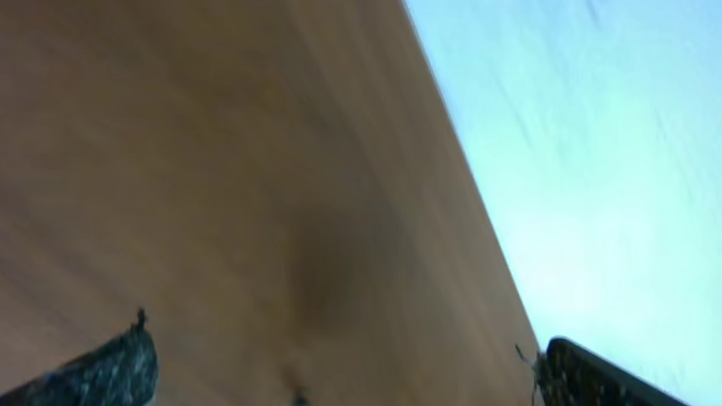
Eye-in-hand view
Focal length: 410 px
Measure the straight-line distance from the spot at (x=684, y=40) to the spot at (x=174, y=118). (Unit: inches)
15.4 inches.
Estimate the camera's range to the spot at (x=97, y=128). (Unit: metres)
0.238 metres.
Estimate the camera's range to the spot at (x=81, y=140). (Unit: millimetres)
232 millimetres.
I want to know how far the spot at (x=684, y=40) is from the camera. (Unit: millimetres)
322 millimetres.
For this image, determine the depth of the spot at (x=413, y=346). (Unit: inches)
18.0 inches.
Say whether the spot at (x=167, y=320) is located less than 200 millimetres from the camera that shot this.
No.
